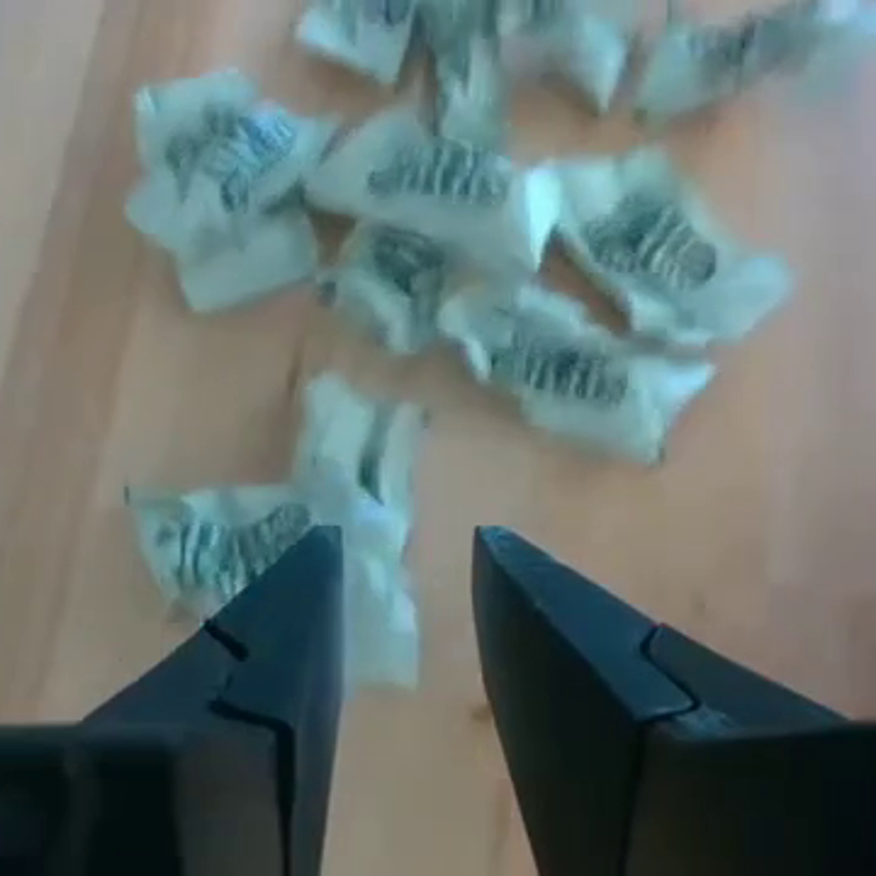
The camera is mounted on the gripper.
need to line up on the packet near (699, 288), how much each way Right by 6.2 centimetres and up by 2.7 centimetres
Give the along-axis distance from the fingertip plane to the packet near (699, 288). 6.9 centimetres
